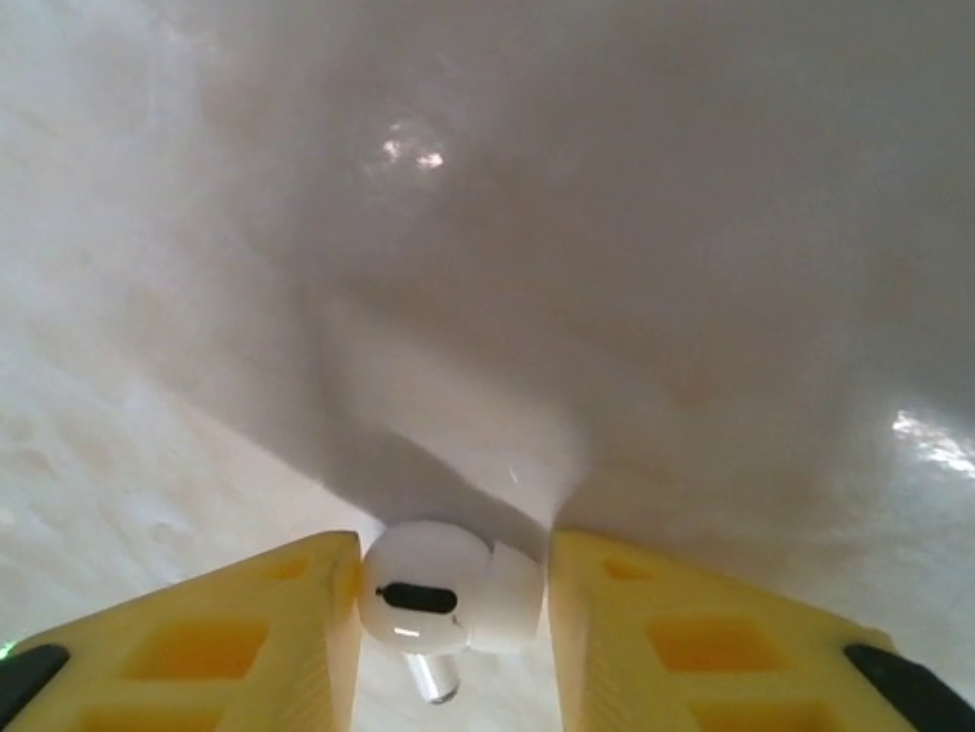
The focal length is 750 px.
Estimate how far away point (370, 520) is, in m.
0.101
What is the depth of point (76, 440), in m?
0.116
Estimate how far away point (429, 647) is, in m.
0.086
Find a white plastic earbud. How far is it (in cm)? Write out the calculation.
Position in the image: (441, 594)
Edge pixels: (393, 527), (497, 651)
Span in the image = sqrt((497 - 393)^2 + (651 - 527)^2) = 162 px
Real span: about 1.9 cm
Distance = focal length * real span / span in the image = 750 * 1.9 / 162 = 8.8 cm
